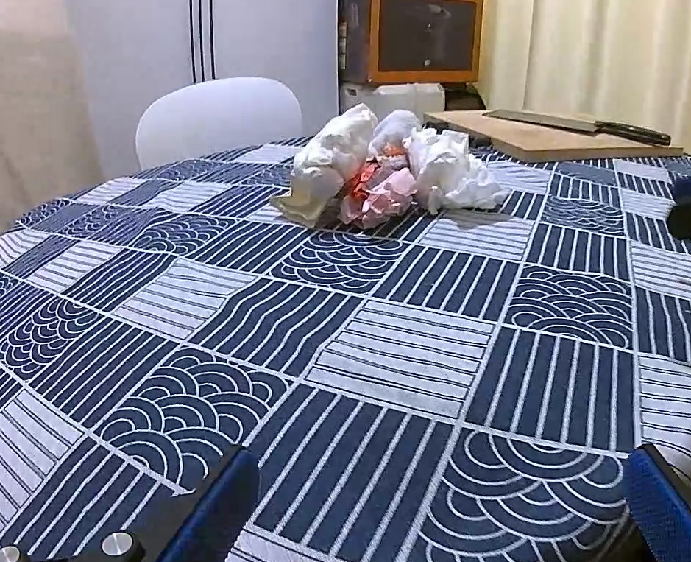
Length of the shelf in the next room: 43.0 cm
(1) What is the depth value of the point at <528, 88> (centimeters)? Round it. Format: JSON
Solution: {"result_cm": 128}
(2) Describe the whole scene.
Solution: A table with a blue and white patchwork-style tablecloth fills most of the view, with crumpled white, pink and red items near its far side. A knife rests on a wooden cutting board to the right. Behind the table are a white chair, a wood-framed cabinet or box and pale curtains.
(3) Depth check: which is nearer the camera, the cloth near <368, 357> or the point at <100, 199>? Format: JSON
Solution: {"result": "cloth near <368, 357>"}
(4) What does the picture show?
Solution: It shows a table covered with a navy and white patterned cloth, holding a pile of crumpled items and a wooden board with a knife on it.
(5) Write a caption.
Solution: Crumpled white and pink items sit on a table with a patterned navy and white tablecloth.
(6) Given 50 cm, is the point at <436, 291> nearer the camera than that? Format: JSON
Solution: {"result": true}
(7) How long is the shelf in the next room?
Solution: 43.0 cm
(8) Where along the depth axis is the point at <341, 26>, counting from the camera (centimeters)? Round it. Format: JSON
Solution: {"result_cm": 150}
